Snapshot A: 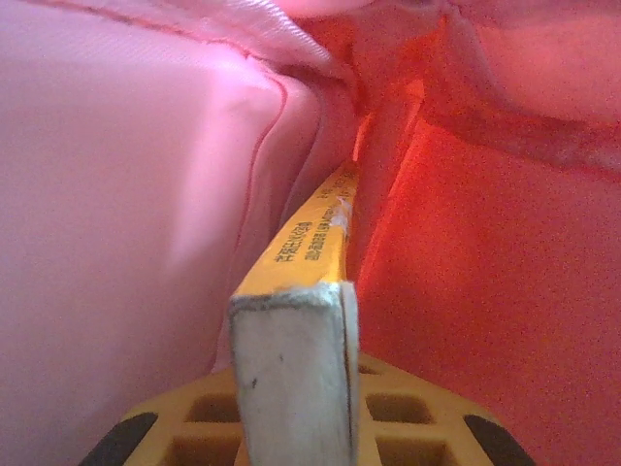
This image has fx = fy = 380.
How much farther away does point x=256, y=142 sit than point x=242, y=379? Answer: 6.1 cm
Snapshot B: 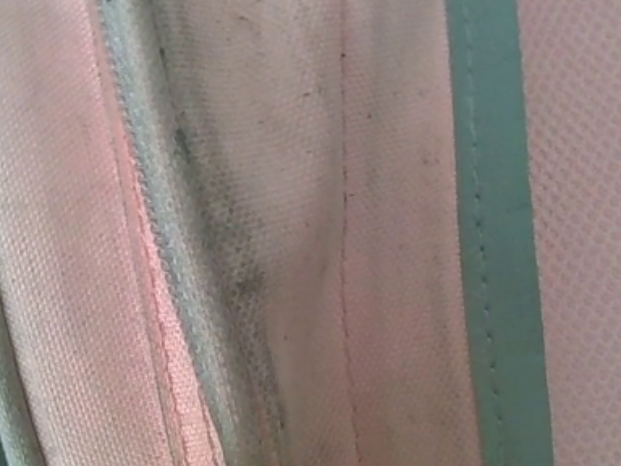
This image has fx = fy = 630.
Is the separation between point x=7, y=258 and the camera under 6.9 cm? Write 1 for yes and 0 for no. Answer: 0
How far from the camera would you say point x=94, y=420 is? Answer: 10.2 cm
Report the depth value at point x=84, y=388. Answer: 10.2 cm
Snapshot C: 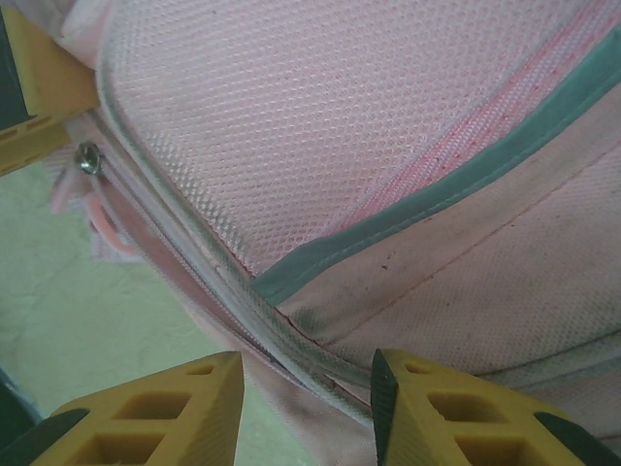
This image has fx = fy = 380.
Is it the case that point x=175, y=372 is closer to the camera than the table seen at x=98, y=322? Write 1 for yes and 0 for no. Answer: 1
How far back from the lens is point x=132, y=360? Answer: 22.0 cm
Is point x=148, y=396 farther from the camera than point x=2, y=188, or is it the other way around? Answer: point x=2, y=188
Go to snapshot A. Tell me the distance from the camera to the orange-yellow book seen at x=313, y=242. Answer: 6.5 cm
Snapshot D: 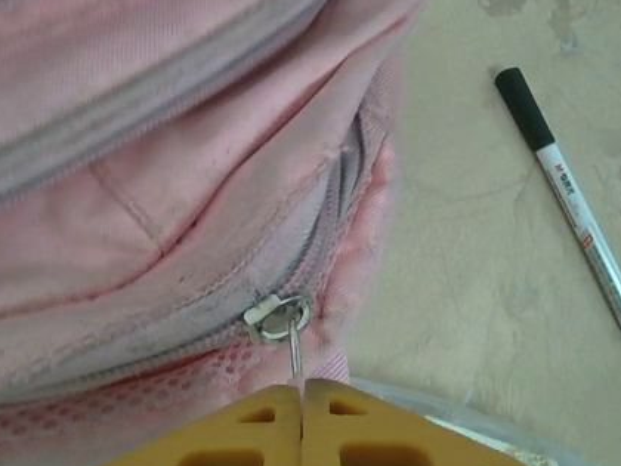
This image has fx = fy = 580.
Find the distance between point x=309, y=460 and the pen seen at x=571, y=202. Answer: 25.4 cm
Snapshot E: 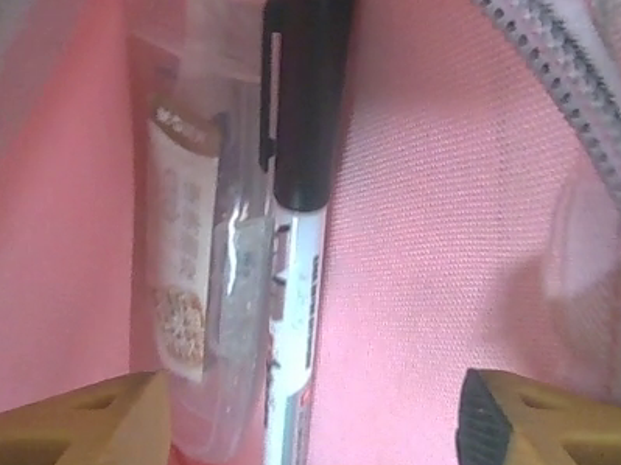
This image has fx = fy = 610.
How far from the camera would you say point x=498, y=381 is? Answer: 8.7 cm
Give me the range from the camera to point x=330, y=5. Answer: 9.9 cm
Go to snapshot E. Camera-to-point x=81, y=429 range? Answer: 7.5 cm
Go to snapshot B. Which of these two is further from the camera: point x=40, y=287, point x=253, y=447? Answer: point x=40, y=287
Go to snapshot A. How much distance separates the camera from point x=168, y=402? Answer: 6.7 cm
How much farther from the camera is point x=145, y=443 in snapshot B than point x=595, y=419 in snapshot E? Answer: 2.5 cm
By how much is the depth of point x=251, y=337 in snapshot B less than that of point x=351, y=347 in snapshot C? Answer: 4.0 cm
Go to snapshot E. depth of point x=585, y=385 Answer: 8.7 cm
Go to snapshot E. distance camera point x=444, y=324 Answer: 11.4 cm
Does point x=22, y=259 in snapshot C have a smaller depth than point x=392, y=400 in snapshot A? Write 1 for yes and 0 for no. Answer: 0
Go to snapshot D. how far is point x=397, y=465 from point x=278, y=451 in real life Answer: 1.5 cm
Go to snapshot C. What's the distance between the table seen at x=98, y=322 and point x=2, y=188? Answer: 15.1 cm
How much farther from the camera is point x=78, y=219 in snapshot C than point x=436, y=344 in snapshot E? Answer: 13.3 cm
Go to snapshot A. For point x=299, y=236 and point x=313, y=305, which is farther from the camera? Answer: point x=299, y=236
